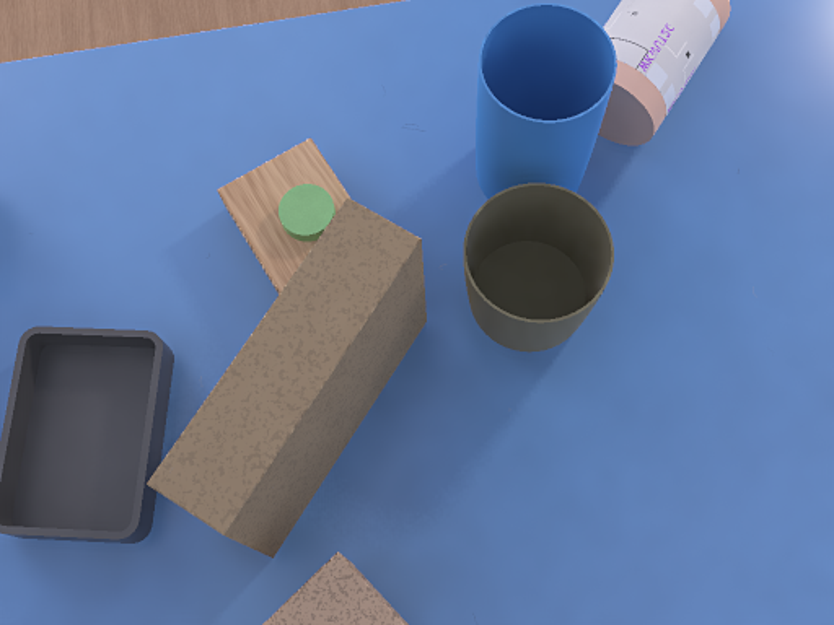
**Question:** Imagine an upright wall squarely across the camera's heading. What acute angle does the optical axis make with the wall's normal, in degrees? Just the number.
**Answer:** 72

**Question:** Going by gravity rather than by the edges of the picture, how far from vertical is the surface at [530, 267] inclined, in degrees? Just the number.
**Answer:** 90

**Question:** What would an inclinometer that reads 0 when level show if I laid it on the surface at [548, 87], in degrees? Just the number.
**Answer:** 89

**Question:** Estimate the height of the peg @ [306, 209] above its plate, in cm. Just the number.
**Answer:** 1

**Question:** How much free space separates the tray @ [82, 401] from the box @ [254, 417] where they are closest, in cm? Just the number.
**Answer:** 3

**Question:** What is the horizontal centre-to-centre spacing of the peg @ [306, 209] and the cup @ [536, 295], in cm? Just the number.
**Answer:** 14

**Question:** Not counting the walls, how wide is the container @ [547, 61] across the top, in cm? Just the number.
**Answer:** 7

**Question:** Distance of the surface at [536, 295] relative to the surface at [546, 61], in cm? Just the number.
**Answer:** 14

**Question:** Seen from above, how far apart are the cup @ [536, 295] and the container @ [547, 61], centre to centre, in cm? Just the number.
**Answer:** 9

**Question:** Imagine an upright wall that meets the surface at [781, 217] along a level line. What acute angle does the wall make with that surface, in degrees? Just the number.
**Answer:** 90

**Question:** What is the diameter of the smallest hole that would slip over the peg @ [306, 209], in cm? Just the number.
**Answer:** 3

